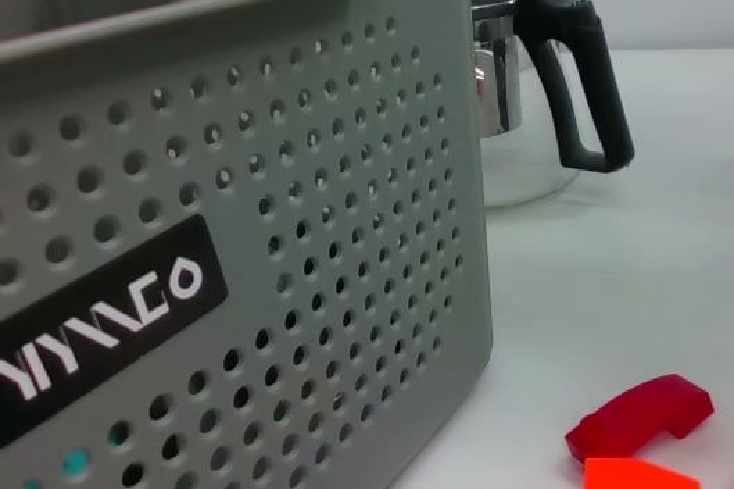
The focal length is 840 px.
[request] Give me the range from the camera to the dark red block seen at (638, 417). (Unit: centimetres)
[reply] Maybe 27.2 cm.
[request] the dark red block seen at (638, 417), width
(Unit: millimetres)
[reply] 18 mm
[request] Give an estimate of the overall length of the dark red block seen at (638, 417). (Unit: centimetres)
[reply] Probably 5.1 cm.
